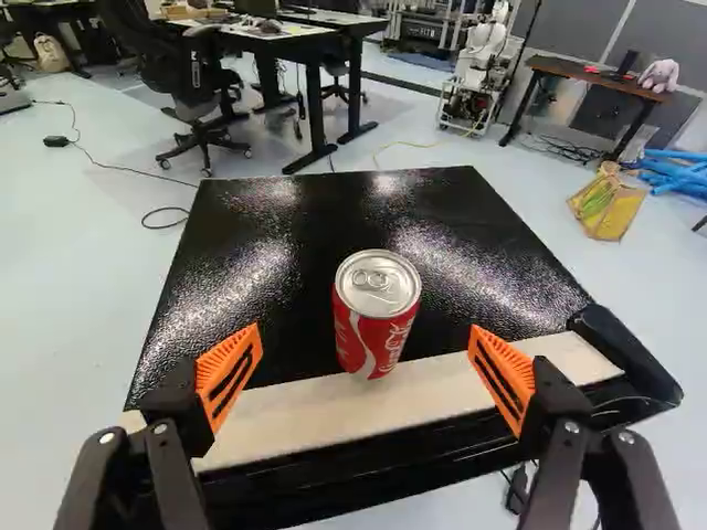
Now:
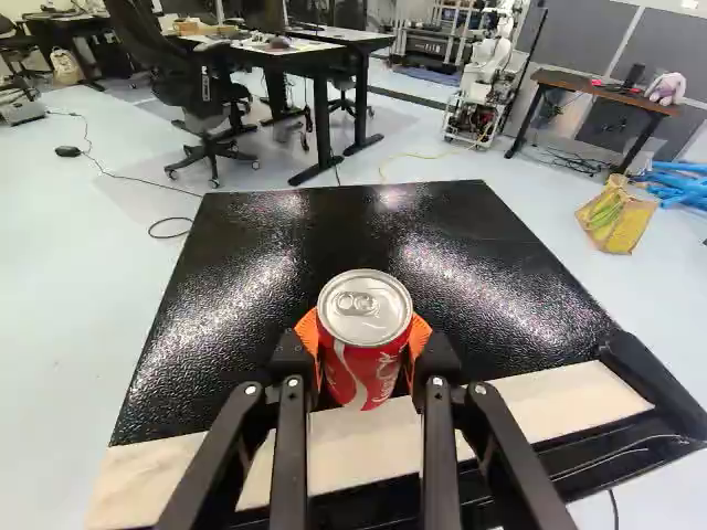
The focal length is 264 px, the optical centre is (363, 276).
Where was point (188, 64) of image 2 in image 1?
[177, 50]
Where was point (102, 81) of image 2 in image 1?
[88, 68]
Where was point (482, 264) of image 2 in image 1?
[469, 246]
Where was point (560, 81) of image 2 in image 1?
[555, 67]
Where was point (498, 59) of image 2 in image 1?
[493, 44]
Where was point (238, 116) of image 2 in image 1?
[229, 103]
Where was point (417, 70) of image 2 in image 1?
[411, 55]
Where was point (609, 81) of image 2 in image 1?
[603, 67]
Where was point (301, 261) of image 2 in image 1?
[297, 244]
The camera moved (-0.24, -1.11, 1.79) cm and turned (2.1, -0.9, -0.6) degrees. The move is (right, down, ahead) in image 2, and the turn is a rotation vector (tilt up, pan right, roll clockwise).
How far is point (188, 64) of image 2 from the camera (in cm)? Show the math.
Match in image 1: (177, 50)
Lens distortion: too large to triangulate
Depth ≈ 142.5 cm
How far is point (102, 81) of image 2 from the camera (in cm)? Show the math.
Match in image 1: (88, 68)
Lens distortion: too large to triangulate
Depth ≈ 359.7 cm
